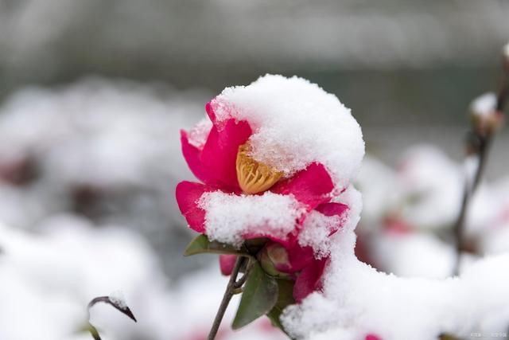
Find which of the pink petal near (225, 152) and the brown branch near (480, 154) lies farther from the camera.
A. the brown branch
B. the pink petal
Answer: A
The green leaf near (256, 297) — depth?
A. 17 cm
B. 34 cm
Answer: B
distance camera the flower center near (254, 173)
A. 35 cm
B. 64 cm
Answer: A
